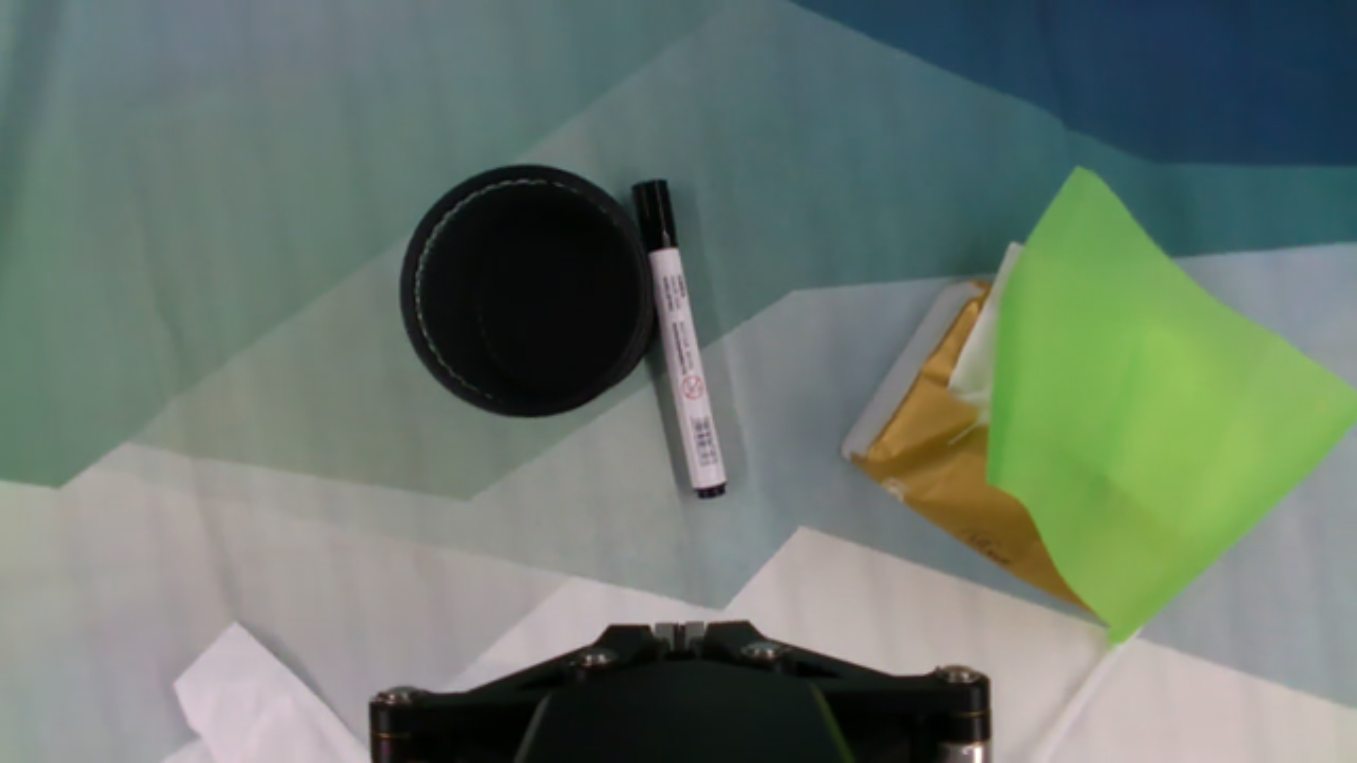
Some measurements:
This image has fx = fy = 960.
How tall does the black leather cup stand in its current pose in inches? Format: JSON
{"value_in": 3.7}
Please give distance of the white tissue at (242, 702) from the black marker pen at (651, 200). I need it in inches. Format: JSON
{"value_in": 11.5}
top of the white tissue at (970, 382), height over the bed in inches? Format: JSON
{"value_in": 2.4}
